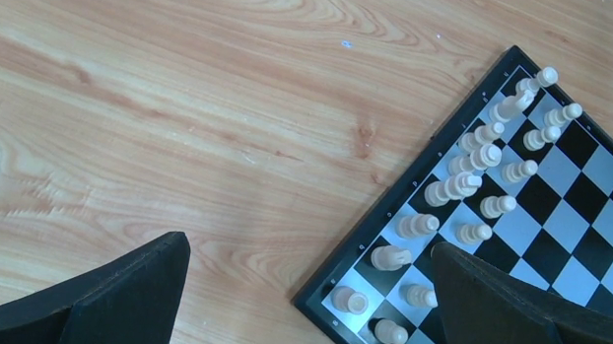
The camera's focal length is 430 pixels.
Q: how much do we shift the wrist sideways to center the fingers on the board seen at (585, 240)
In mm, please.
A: Probably 219 mm right.
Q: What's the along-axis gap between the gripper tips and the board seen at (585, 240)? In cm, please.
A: Around 11.0 cm to go.
